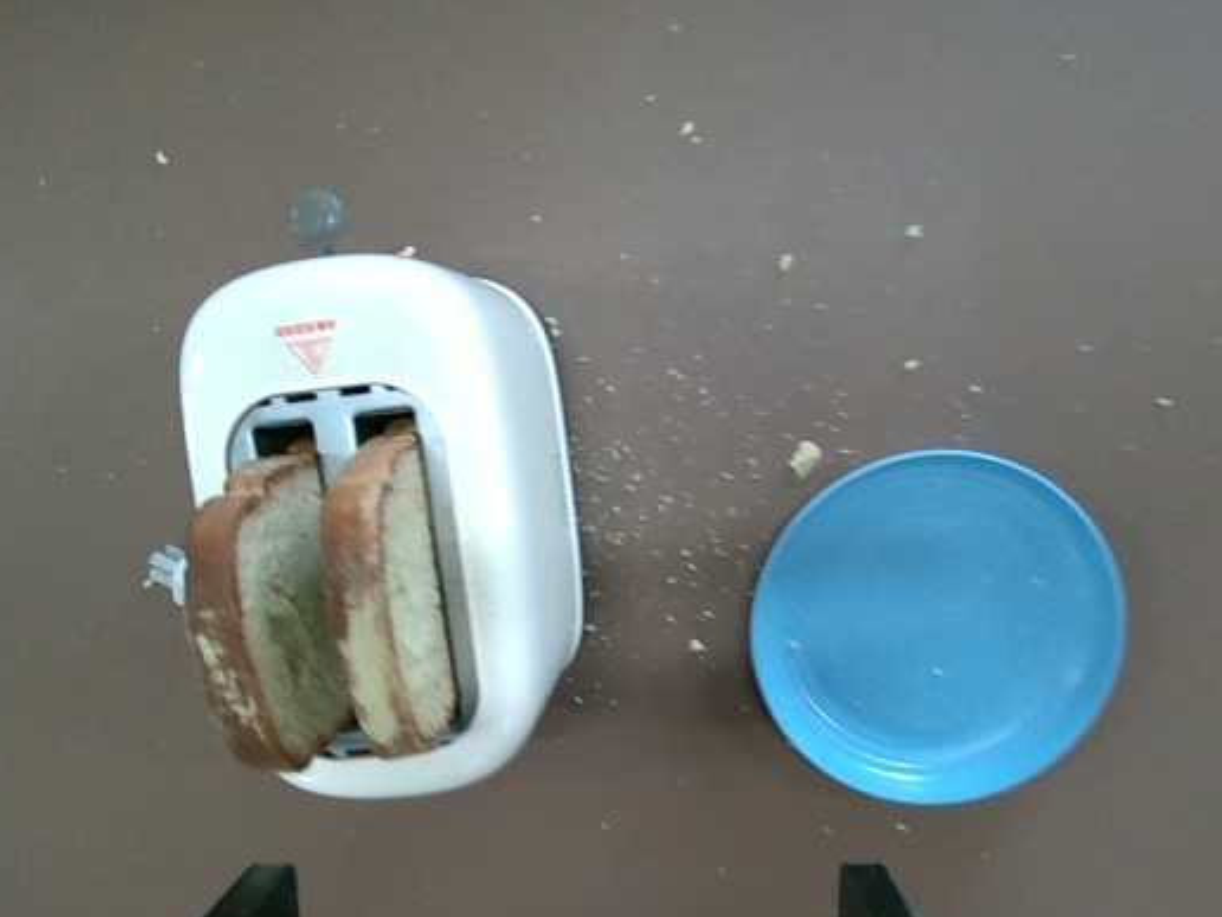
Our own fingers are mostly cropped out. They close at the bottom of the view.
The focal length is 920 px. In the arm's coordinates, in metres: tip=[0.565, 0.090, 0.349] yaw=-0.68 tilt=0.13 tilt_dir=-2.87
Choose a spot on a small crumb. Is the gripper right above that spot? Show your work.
Small crumb: pixel (806, 456)
Going straight down, the gripper lands at: (660, 520)
Gap right in the image ≈ 0.081 m
Gap up in the image ≈ 0.036 m
Image right, in the arm's axes = (cos(yaw), sin(yaw)) = (cos(-0.68), sin(-0.68)) = (0.778, -0.629)
Image up, in the arm's axes = (-sin(yaw), cos(yaw)) = (0.629, 0.778)
Move = gap right · image right + gap up · image up = 0.081 · (0.778, -0.629) + 0.036 · (0.629, 0.778) = (0.086, -0.023) m
Goal = tip + move = (0.565, 0.090) + (0.086, -0.023) = (0.651, 0.067) m
Distance to move = √(0.086² + (-0.023)²) = 0.089 m
Lined up (within 0.02 m)? 0.089 ≥ 0.02, so no
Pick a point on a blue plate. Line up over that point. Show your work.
Blue plate: pixel (938, 610)
Going straight down, the gripper lands at: (660, 520)
Gap right in the image ≈ 0.155 m
Gap up in the image ≈ -0.051 m
Image right, in the arm's axes = (cos(yaw), sin(yaw)) = (cos(-0.68), sin(-0.68)) = (0.778, -0.629)
Image up, in the arm's axes = (-sin(yaw), cos(yaw)) = (0.629, 0.778)
Move = gap right · image right + gap up · image up = 0.155 · (0.778, -0.629) + (-0.051) · (0.629, 0.778) = (0.089, -0.137) m
Goal = tip + move = (0.565, 0.090) + (0.089, -0.137) = (0.654, -0.047) m
Distance to move = √(0.089² + (-0.137)²) = 0.163 m
Lined up to begin with (within 0.02 m)? 0.163 ≥ 0.02, so no
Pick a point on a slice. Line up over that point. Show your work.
Slice: pixel (375, 527)
Going straight down, the gripper lands at: (660, 520)
Gap right in the image ≈ -0.078 m
Gap up in the image ≈ 0.041 m
Image right, in the arm's axes = (cos(yaw), sin(yaw)) = (cos(-0.68), sin(-0.68)) = (0.778, -0.629)
Image up, in the arm's axes = (-sin(yaw), cos(yaw)) = (0.629, 0.778)
Move = gap right · image right + gap up · image up = -0.078 · (0.778, -0.629) + 0.041 · (0.629, 0.778) = (-0.035, 0.081) m
Goal = tip + move = (0.565, 0.090) + (-0.035, 0.081) = (0.530, 0.171) m
Distance to move = √((-0.035)² + 0.081²) = 0.088 m
Lined up to begin with (within 0.02 m)? 0.088 ≥ 0.02, so no
